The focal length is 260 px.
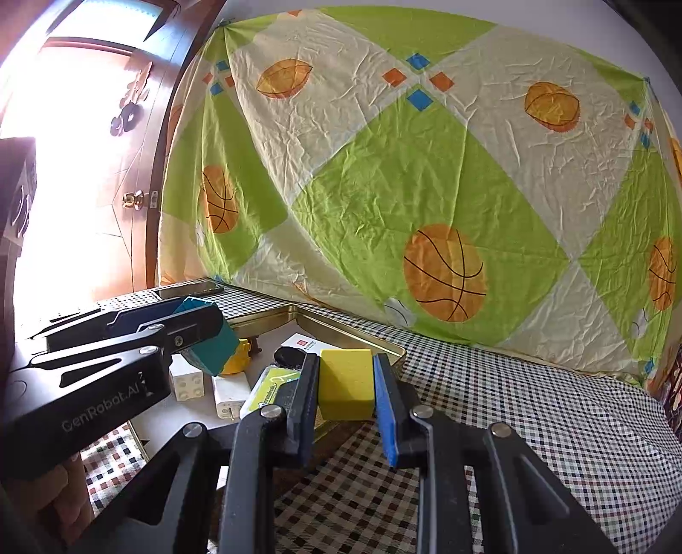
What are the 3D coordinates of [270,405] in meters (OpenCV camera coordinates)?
(-0.025, 0.038, 0.081)

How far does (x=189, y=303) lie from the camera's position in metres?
0.150

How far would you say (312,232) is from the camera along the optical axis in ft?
1.638

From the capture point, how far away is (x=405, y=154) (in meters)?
0.396

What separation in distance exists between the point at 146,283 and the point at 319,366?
2.713 ft

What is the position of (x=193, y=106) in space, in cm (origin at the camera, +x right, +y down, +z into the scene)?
(-42.4, -52.6, 50.3)

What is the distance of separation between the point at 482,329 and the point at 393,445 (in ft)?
1.371

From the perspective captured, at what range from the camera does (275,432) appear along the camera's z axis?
0.237ft

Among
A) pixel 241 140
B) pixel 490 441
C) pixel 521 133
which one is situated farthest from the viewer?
pixel 241 140

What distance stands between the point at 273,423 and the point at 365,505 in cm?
14.3

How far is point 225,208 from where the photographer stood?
1.779 ft

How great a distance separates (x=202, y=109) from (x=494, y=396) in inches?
35.66

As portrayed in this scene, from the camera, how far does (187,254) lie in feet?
2.105

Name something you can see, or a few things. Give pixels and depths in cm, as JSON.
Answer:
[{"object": "yellow block", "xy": [347, 383], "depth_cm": 11.0}]

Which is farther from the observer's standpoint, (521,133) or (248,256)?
(248,256)

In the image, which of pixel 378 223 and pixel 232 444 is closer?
pixel 232 444

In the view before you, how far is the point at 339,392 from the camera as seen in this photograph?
107mm

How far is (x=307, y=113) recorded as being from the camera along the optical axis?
43.1 centimetres
